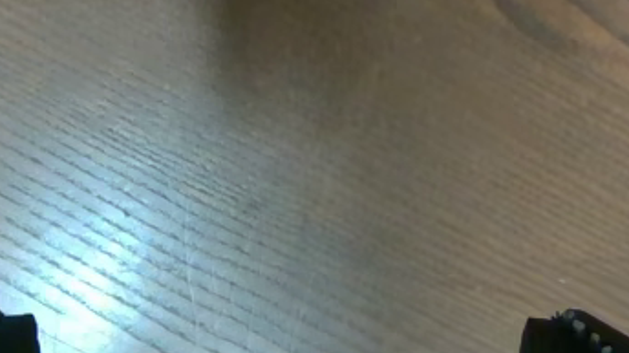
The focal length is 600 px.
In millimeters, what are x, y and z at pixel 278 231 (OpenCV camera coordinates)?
(-14, 21, 236)

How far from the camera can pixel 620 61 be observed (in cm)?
24.1

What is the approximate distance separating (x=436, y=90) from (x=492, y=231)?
0.207 feet

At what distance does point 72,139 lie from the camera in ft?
0.717

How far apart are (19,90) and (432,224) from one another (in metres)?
0.168

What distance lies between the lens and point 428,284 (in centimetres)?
24.9

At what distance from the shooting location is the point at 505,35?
0.233 metres

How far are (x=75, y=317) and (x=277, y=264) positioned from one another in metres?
0.082

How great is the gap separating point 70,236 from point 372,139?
0.402 feet

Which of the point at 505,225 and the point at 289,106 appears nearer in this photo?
the point at 289,106

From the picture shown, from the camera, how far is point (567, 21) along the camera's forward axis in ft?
0.771

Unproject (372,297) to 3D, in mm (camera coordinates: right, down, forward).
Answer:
(23, 49, 247)

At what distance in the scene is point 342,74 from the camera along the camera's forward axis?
8.94 inches

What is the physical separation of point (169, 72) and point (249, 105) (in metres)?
0.033

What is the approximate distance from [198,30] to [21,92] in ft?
0.228

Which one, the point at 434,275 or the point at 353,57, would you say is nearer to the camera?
the point at 353,57

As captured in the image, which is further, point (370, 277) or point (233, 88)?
point (370, 277)

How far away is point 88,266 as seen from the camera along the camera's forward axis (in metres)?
0.229

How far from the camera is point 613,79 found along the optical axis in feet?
0.795

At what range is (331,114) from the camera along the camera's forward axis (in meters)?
0.230

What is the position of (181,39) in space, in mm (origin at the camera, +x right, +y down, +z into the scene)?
(-50, -51, 217)
